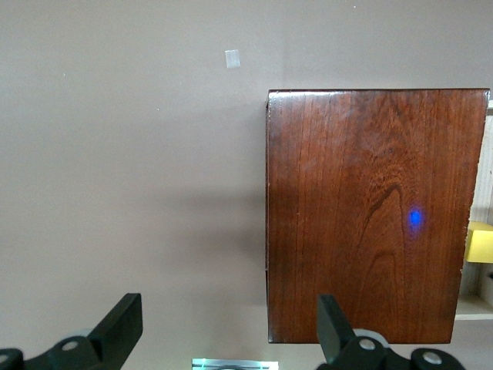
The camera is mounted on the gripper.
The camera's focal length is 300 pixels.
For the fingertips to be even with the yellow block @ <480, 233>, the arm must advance 26.1 centimeters.
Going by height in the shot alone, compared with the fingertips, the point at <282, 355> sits lower.
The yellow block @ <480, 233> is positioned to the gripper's right.
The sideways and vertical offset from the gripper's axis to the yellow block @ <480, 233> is 34.3 centimeters right and 2.5 centimeters down.
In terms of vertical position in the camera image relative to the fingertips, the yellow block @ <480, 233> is further up.
